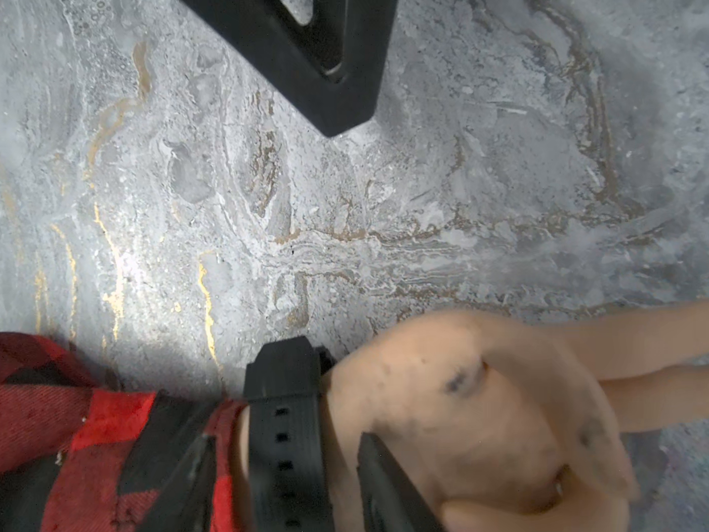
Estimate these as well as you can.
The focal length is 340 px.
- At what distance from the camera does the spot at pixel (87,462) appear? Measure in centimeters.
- 11.3 centimeters
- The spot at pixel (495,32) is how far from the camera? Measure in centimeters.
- 19.3 centimeters
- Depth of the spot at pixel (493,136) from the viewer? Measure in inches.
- 7.5 inches
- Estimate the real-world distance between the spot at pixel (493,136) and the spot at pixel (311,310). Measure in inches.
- 4.9 inches
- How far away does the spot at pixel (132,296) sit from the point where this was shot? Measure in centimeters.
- 15.2 centimeters
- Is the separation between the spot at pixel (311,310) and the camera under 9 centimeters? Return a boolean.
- false
